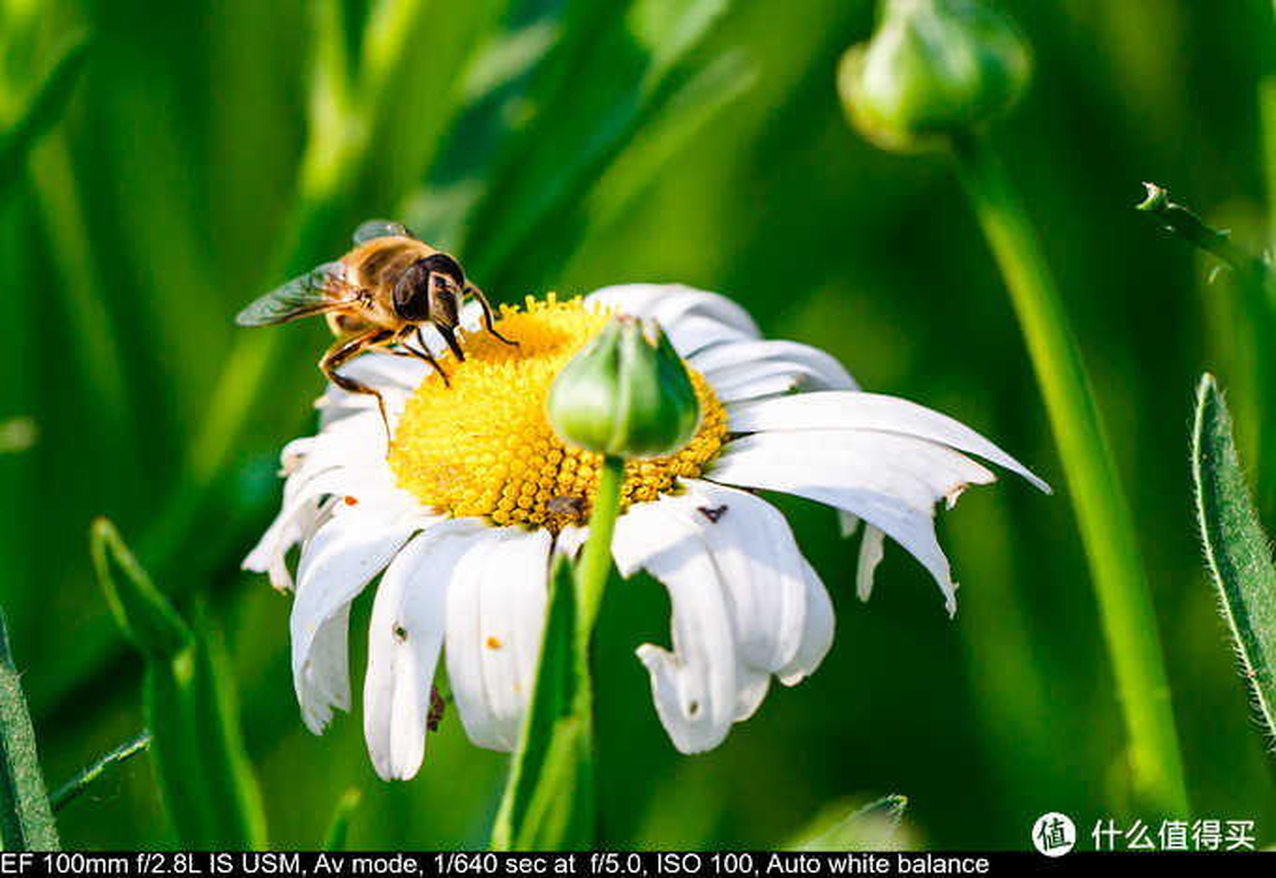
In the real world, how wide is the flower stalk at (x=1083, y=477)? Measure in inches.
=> 0.1 in
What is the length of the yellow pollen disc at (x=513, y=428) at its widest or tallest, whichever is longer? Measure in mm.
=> 19 mm
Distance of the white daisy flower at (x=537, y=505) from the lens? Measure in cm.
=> 12.6 cm
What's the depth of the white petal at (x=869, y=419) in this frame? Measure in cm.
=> 13.0 cm
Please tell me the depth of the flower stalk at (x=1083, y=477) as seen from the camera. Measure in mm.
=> 127 mm
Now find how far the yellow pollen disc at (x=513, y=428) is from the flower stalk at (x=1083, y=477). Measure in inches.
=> 1.3 in
